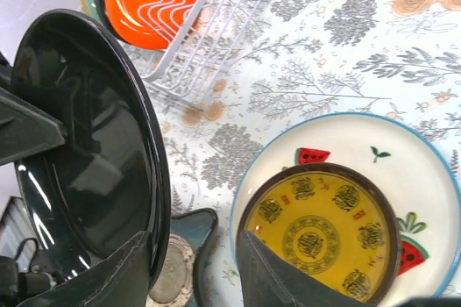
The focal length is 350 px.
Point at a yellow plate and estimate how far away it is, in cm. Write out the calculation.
Position in the image: (319, 214)
Opposite edges: (264, 183), (398, 262)
Size in the image = sqrt((398 - 264)^2 + (262 - 183)^2) = 156 px
True size ≈ 14.1 cm
Distance = focal length * true size / size in the image = 350 * 14.1 / 156 = 31.6 cm
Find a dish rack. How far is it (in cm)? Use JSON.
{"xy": [183, 71], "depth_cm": 52.8}
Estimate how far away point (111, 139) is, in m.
0.172
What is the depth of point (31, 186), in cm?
21.9
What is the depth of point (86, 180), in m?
0.198
